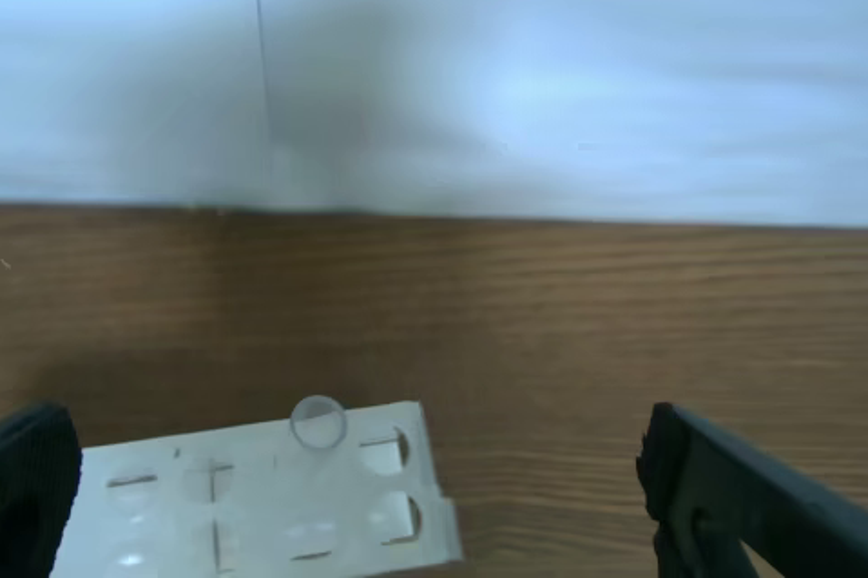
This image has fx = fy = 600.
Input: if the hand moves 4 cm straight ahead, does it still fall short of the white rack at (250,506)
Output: yes
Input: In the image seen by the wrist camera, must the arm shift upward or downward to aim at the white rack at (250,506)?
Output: down
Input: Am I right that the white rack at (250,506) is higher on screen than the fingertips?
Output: no
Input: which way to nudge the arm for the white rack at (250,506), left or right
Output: left
